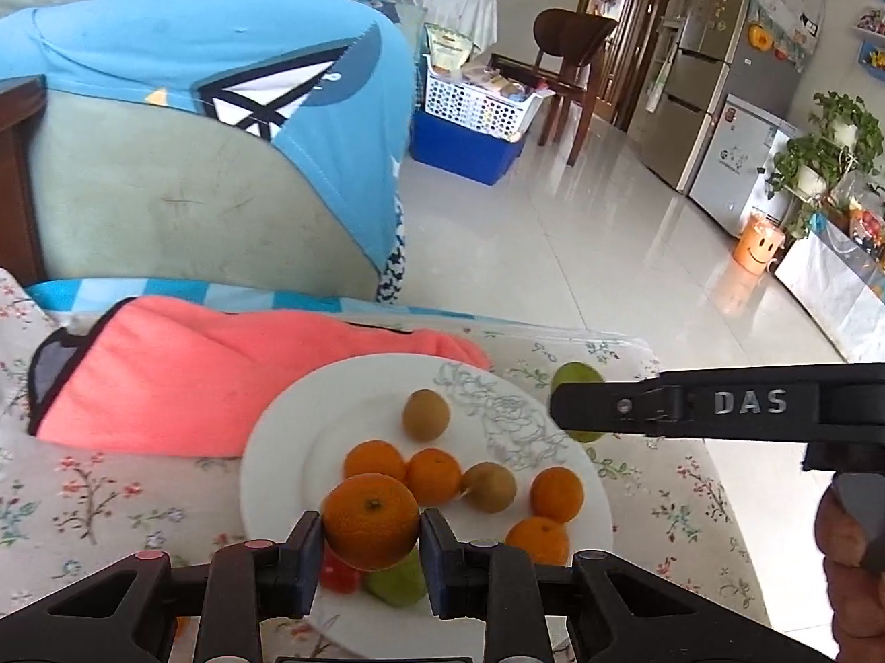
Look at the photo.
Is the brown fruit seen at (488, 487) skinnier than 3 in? yes
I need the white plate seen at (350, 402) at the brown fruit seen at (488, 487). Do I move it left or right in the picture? right
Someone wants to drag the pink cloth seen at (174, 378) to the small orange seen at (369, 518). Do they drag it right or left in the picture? right
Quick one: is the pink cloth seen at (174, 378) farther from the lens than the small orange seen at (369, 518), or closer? farther
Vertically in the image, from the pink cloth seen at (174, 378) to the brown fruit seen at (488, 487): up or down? down
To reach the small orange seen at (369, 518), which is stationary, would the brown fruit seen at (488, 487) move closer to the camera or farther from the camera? closer
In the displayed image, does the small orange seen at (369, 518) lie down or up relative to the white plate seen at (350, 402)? down
